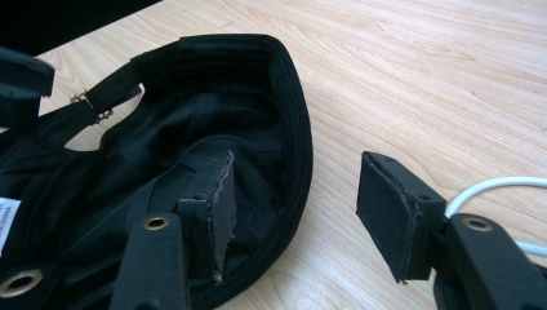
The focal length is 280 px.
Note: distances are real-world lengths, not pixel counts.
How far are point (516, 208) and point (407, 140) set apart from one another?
7.9 centimetres

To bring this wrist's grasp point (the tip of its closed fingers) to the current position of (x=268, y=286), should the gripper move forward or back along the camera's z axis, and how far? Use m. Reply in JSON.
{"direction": "forward", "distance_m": 0.048}

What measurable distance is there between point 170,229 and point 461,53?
324mm

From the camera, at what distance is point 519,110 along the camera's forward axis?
22.6 centimetres

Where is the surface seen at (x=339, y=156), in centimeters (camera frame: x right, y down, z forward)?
(5.1, 0.2, 21.3)

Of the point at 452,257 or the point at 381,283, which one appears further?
the point at 381,283

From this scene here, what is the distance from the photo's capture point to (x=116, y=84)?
21.2 centimetres

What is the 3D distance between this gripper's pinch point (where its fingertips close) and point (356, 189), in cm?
9.7

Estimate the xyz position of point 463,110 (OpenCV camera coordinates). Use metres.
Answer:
(0.158, -0.037, 0.231)

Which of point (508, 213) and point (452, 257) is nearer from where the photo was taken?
point (452, 257)

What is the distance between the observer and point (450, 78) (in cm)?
25.8

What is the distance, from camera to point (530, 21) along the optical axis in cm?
30.4

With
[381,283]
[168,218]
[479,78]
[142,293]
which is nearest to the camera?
[142,293]

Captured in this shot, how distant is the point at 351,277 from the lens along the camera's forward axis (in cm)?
15.9

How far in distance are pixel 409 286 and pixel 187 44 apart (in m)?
0.215

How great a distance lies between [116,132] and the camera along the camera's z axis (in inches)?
8.65

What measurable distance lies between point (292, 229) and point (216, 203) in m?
0.069

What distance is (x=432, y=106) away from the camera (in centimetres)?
23.7

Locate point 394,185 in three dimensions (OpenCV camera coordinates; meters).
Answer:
(0.035, 0.009, 0.080)

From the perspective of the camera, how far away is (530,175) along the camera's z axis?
7.42 inches

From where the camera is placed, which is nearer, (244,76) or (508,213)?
(508,213)

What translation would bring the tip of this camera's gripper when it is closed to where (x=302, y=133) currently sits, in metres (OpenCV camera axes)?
(0.008, -0.019, 0.050)

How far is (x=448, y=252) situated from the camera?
66 mm

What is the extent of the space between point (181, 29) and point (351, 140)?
0.279m

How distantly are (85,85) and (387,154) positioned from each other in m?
0.314

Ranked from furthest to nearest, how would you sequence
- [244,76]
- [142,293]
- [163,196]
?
1. [244,76]
2. [163,196]
3. [142,293]

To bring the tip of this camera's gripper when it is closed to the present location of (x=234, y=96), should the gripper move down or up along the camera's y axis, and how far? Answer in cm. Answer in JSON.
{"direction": "up", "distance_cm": 5.3}
